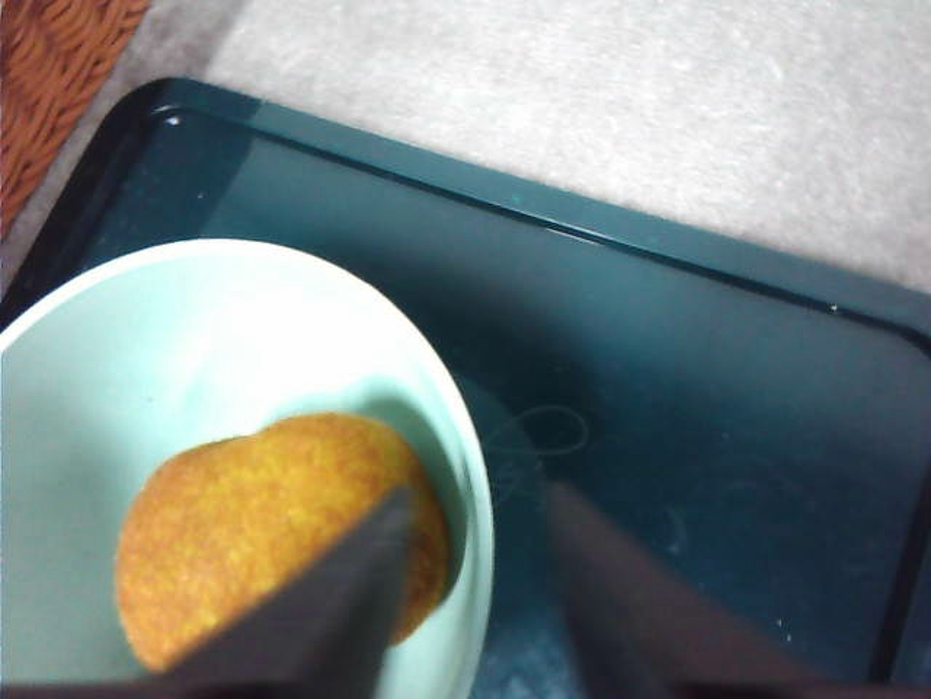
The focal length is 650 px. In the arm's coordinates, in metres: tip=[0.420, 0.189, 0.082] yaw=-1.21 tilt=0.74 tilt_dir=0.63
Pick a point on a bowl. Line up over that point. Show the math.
Bowl: pixel (179, 345)
Where the gripper would land: (482, 505)
Offset right in the picture: about -0.075 m
Offset up in the picture: about 0.038 m
Picture right, in the arm's axes = (cos(yaw), sin(yaw)) = (cos(-1.21), sin(-1.21)) = (0.353, -0.936)
Picture up, in the arm's axes = (-sin(yaw), cos(yaw)) = (0.936, 0.353)
Move = offset right * picture right + offset up * picture up = -0.075 * (0.353, -0.936) + 0.038 * (0.936, 0.353) = (0.009, 0.084) m
Target = tip + move = (0.420, 0.189) + (0.009, 0.084) = (0.429, 0.273) m
Length of the move = sqrt(0.009^2 + 0.084^2) = 0.084 m
Already lined up (within 0.02 m)? 0.084 >= 0.02, so no
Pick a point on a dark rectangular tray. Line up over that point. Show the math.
Dark rectangular tray: pixel (729, 389)
Where the gripper would land: (482, 505)
Offset right in the picture: about 0.052 m
Offset up in the picture: about 0.031 m
Picture right, in the arm's axes = (cos(yaw), sin(yaw)) = (cos(-1.21), sin(-1.21)) = (0.353, -0.936)
Picture up, in the arm's axes = (-sin(yaw), cos(yaw)) = (0.936, 0.353)
Move = offset right * picture right + offset up * picture up = 0.052 * (0.353, -0.936) + 0.031 * (0.936, 0.353) = (0.047, -0.038) m
Target = tip + move = (0.420, 0.189) + (0.047, -0.038) = (0.467, 0.151) m
Length of the move = sqrt(0.047^2 + (-0.038)^2) = 0.060 m
Already lined up (within 0.02 m)? 0.060 >= 0.02, so no
